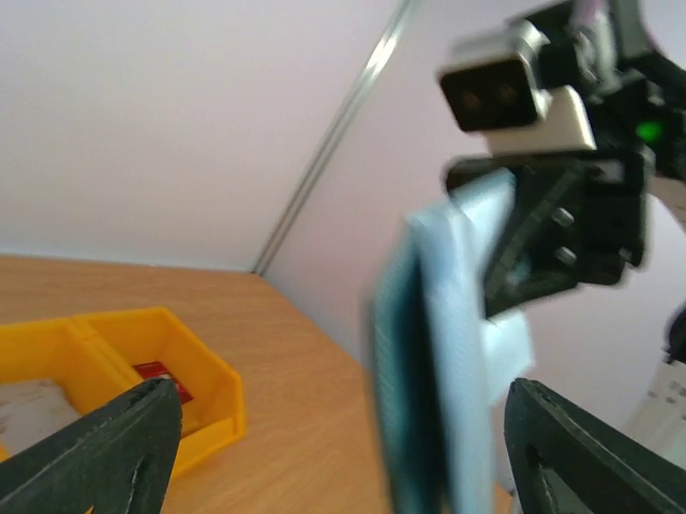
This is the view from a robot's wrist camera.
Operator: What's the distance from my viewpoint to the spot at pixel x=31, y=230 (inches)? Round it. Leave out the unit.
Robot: 24
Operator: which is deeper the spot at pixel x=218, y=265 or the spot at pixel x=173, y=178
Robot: spot at pixel x=218, y=265
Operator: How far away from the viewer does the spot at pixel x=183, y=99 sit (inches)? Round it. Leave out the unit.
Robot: 27
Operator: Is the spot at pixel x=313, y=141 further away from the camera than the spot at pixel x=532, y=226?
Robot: Yep
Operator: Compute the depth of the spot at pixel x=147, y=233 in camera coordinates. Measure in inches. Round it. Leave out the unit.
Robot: 30
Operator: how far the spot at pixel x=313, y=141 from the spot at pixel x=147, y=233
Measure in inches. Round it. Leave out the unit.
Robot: 17
